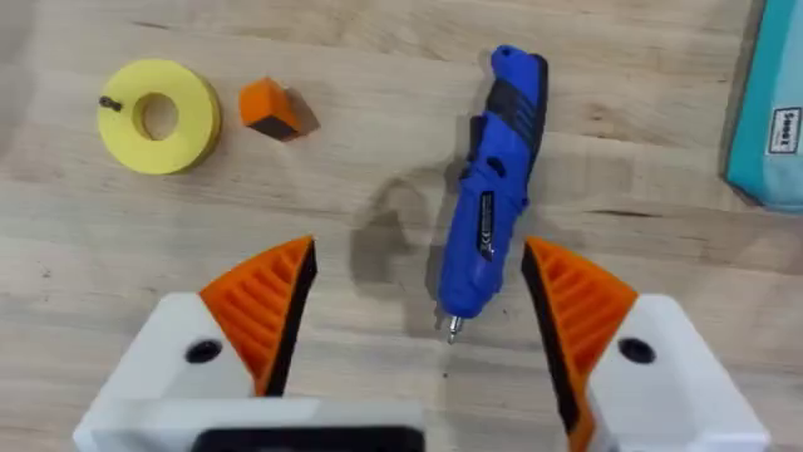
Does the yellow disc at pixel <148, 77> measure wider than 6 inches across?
no
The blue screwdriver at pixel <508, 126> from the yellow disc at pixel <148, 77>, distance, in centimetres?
That's roughly 27.6 centimetres.
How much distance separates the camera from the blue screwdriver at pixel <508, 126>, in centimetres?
Looks like 33.4 centimetres.
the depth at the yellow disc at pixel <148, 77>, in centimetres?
Around 35.1 centimetres.
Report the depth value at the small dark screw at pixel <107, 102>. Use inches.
13.4 inches, roughly.
